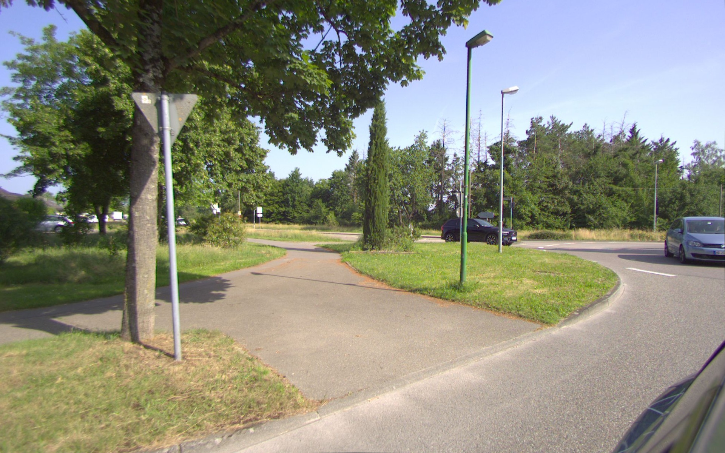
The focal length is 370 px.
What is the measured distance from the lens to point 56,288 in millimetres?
7453

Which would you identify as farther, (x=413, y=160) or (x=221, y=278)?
(x=413, y=160)

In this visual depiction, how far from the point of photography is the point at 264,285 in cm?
868

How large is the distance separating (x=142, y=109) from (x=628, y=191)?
53974mm

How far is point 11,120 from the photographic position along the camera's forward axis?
39.3 feet

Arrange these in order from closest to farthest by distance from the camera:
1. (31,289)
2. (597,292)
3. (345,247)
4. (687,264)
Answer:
(597,292) → (31,289) → (687,264) → (345,247)

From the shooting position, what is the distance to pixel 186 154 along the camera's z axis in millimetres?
12115

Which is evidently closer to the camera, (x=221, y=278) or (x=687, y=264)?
(x=221, y=278)

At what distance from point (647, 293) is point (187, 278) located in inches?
405

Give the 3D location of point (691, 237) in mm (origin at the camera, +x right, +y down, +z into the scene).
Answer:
(11046, 487, 12404)

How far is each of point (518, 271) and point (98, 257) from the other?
1114 cm

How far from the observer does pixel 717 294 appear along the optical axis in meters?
7.43

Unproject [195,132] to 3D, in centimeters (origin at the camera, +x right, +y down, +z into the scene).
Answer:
(-551, -293, 1274)

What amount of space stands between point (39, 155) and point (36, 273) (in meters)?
5.17

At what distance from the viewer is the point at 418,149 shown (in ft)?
159

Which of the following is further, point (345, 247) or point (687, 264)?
point (345, 247)

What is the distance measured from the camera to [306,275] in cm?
1046

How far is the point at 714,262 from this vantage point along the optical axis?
40.6 feet

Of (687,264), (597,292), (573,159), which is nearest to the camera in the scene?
(597,292)

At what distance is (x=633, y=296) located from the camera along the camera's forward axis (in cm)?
733

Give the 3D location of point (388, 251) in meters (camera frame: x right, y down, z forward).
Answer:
(1.32, 1.20, 15.94)

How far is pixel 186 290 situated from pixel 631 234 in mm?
33277

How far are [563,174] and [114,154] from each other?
4817 cm
